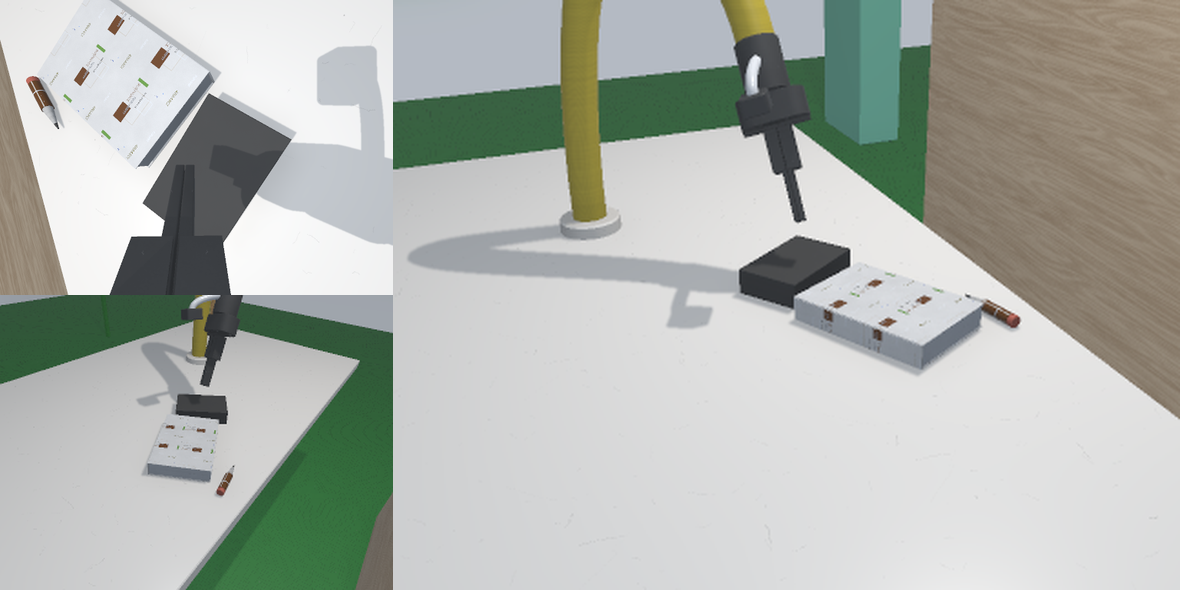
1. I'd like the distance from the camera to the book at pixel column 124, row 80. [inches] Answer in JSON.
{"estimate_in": 8.9}
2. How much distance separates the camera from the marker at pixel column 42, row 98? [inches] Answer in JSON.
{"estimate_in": 10.9}
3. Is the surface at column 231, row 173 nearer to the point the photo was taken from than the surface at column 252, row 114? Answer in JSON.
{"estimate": true}
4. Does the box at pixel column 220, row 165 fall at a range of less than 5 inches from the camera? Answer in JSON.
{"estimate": false}
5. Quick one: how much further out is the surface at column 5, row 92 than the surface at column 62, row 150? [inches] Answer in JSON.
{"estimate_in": 14.6}
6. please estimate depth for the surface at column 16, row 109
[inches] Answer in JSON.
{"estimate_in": 26.1}
